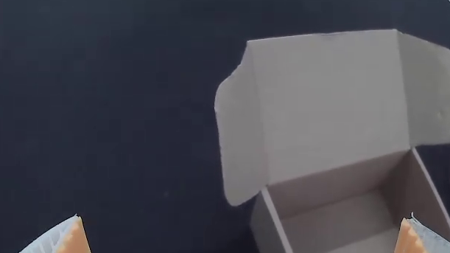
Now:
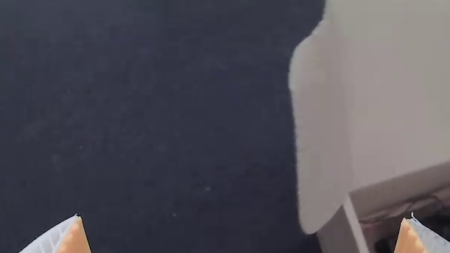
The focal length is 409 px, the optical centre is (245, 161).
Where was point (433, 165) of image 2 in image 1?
[336, 167]
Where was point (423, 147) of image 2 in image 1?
[326, 153]
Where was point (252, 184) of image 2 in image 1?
[199, 190]
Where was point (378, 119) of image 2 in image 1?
[288, 132]
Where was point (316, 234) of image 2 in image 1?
[249, 225]
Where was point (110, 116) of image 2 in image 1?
[88, 139]
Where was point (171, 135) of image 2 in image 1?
[136, 153]
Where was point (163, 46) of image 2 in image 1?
[130, 82]
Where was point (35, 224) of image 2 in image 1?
[29, 223]
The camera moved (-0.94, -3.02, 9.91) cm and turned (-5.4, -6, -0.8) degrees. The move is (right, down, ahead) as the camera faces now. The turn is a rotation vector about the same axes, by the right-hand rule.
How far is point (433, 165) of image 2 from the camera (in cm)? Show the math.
In image 1: (336, 167)
Lens distortion: too large to triangulate
Depth ≈ 25.8 cm
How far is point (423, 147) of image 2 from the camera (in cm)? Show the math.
In image 1: (326, 153)
Lens distortion: too large to triangulate
Depth ≈ 25.3 cm
